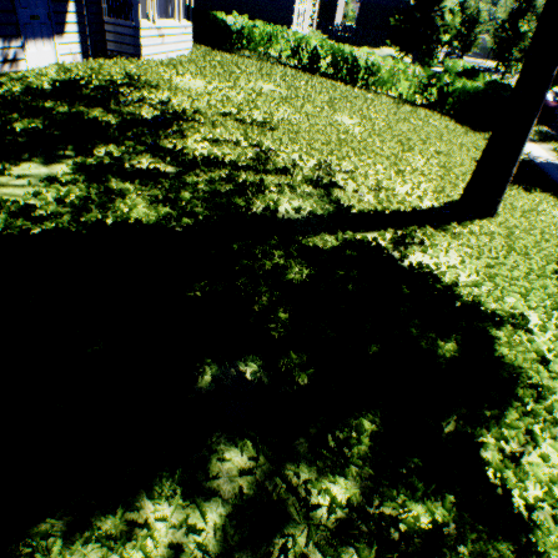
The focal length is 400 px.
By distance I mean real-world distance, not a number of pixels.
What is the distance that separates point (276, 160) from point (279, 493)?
6643 millimetres

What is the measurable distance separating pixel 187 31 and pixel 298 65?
663cm

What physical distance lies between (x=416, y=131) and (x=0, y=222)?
13.5 metres

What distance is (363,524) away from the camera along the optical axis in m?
2.65

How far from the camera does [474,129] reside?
17845 millimetres

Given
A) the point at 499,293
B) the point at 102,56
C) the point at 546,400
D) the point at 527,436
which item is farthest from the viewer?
the point at 102,56

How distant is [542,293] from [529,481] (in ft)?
12.9

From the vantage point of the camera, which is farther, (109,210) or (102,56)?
(102,56)

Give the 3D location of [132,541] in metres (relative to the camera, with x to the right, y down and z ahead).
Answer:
(-0.84, 1.50, 2.26)

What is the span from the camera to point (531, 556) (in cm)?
276

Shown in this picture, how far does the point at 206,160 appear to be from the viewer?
719 centimetres

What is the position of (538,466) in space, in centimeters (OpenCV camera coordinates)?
(219, 158, 331)

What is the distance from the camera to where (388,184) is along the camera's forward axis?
8765mm

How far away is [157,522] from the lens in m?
2.36

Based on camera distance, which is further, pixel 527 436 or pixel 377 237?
pixel 377 237

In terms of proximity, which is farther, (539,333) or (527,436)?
(539,333)

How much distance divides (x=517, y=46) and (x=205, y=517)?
25.5 meters

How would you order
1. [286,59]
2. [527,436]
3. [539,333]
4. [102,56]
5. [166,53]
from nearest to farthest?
[527,436], [539,333], [102,56], [166,53], [286,59]

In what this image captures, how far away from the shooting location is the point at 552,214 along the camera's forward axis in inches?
401

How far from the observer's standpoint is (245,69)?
1612 centimetres

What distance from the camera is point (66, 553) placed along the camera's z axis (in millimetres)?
2067

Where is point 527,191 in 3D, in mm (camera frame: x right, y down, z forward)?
(7151, -2508, 11495)

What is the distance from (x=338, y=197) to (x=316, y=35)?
25566 mm
